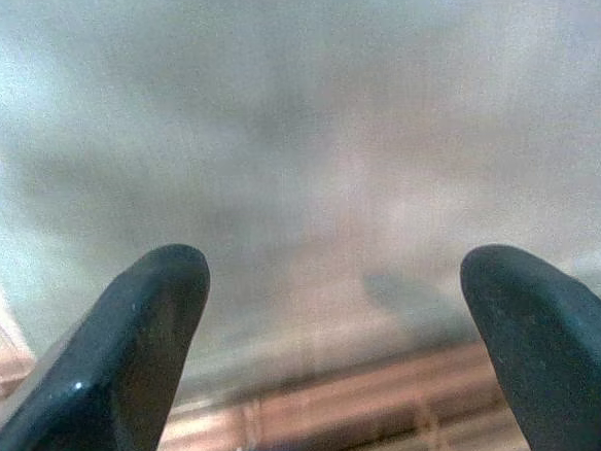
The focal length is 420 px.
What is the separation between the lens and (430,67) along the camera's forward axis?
129mm

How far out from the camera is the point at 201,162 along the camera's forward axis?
5.05 inches

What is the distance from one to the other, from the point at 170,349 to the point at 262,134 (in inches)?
2.87

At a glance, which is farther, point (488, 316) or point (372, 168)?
point (372, 168)

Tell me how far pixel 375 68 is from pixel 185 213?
0.244 ft

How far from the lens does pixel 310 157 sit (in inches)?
5.36

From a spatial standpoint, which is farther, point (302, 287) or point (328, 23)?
point (302, 287)

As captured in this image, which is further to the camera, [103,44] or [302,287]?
[302,287]

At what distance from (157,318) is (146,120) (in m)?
0.068

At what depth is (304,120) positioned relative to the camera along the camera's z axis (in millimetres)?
129

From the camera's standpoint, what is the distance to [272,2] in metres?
0.109

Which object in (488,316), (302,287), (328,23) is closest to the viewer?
(488,316)

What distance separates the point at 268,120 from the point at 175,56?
3.1 centimetres

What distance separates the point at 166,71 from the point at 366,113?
61 millimetres

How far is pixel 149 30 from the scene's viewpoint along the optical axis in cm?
10.6

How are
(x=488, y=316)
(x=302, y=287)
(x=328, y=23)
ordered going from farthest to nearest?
1. (x=302, y=287)
2. (x=328, y=23)
3. (x=488, y=316)

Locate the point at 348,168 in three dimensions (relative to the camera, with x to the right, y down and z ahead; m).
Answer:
(0.016, -0.019, 0.142)

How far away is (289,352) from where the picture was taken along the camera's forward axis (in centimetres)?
20.5

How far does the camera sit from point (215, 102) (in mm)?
120

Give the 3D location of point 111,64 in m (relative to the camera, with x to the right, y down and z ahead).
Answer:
(-0.049, -0.042, 0.109)

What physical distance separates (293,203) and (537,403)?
0.304ft

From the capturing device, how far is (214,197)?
0.136 m

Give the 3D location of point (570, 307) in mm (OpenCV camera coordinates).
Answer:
(44, 13, 67)
